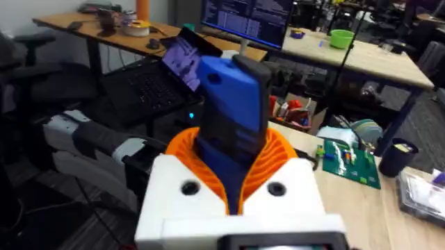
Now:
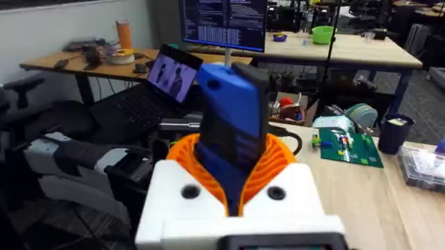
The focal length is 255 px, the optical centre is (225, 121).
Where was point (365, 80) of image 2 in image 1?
[373, 91]
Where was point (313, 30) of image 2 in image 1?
[332, 32]
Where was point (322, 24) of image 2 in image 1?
[342, 28]
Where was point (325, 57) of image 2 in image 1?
[338, 63]
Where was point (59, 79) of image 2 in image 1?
[70, 40]
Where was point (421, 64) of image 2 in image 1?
[432, 85]
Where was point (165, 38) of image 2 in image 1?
[181, 16]
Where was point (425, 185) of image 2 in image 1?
[417, 213]
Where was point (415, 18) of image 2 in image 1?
[434, 35]
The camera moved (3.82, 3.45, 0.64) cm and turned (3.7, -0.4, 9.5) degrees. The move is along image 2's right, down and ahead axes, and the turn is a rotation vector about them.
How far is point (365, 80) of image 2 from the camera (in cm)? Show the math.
Same point in image 1: (373, 91)
Lens distortion: small
Without the rotation = (373, 91) rotated by (-3.7, 0.4, -9.5) degrees = (368, 83)
Disparity in x = 368 - 365 = 3 px, too small to triangulate
Depth by eye ≈ 245.0 cm
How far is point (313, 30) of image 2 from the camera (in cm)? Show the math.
Same point in image 1: (332, 32)
Lens distortion: small
Without the rotation = (332, 32) rotated by (-3.7, 0.4, -9.5) degrees = (317, 34)
Disparity in x = 317 - 313 = 4 px, too small to triangulate
Depth by eye ≈ 235.7 cm
